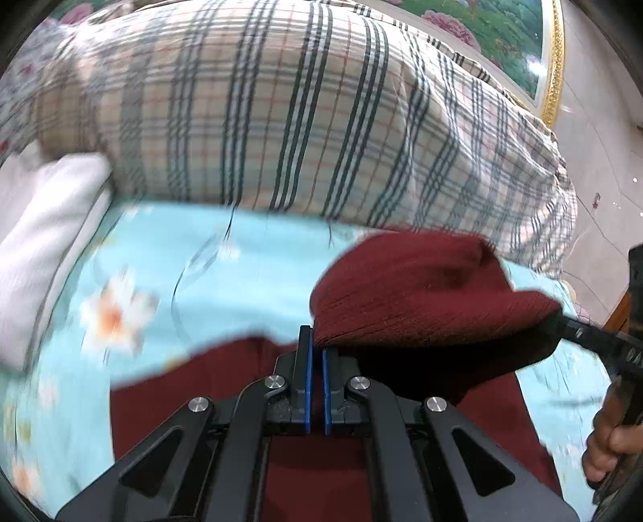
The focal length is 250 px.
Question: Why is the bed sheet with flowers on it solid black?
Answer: The sheet isn't black; it is light blue with flowers on it.

Question: By how much does the camera's distance to the spot at pixel (290,152) exceed its distance to the spot at pixel (386,319), in metres? Answer in a sentence.
Answer: I'd say 0.180 m.

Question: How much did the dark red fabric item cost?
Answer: Can't tell from the photo.

Question: need distance the spot at pixel (153,382) to the floral bed sheet @ (193,257)
In metres, please. Tell me briefly.
Answer: Straight line: 0.152 m.

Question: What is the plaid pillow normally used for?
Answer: It is normally used to support the head while resting or sleeping.

Question: Could you check if the spot at pixel (233,111) is closer to the camera than 0.51 m? Write 1 for yes and 0 for no.
Answer: 1

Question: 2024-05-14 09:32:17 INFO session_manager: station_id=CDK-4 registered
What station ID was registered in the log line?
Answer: The registered station ID was CDK-4.

Question: In terms of distance from the camera, by what margin does the spot at pixel (200,115) exceed the spot at pixel (383,337), in metres? Answer in a sentence.
Answer: It's 0.129 m farther away.

